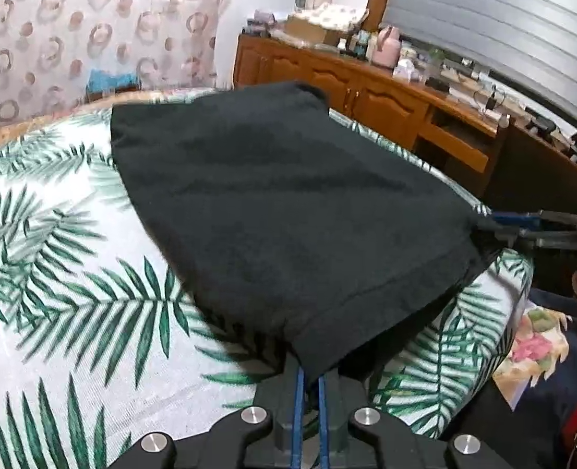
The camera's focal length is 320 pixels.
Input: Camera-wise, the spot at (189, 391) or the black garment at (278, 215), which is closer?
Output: the spot at (189, 391)
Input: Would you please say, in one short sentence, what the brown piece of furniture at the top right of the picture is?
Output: It is a wooden cabinet with a cluttered top.
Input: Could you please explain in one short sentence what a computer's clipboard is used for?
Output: It temporarily holds copied or cut data so that it can be pasted elsewhere.
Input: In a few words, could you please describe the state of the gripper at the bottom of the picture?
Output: Closed, pinching the fabric's edge.
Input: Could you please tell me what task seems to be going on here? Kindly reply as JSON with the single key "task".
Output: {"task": "handling a piece of cloth on a bed, possibly to fold or spread it"}
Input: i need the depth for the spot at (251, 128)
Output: 0.248 m
